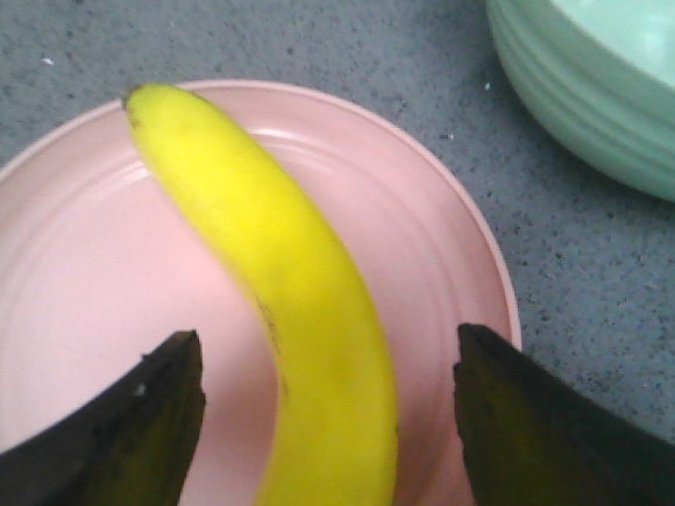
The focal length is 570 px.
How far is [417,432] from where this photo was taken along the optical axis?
189mm

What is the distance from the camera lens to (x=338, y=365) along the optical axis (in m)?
0.162

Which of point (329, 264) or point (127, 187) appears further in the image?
point (127, 187)

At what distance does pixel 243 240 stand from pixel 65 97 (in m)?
0.132

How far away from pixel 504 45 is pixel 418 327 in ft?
0.343

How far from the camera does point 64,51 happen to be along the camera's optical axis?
0.262 metres

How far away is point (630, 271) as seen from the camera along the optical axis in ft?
0.746

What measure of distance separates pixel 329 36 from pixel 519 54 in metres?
0.106

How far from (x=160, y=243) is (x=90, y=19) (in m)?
0.129

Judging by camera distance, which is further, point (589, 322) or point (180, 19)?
point (180, 19)

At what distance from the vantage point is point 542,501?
0.078 meters

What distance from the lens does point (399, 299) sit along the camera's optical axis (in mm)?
212

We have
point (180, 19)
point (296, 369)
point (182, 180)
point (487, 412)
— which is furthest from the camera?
point (180, 19)

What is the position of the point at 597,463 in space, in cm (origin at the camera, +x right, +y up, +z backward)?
(2.9, -2.4, -6.7)

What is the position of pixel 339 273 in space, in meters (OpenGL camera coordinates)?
(0.001, -0.006, -0.175)

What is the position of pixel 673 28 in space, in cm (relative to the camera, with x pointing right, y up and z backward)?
(15.6, 10.5, -26.9)

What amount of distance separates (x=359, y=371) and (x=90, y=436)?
98 millimetres

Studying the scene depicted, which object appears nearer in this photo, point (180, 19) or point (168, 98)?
point (168, 98)

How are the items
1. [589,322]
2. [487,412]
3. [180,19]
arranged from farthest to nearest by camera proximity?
[180,19] → [589,322] → [487,412]

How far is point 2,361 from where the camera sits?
7.72 inches

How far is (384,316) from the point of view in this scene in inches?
8.23

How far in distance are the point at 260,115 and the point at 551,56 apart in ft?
0.366

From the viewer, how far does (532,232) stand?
0.232m
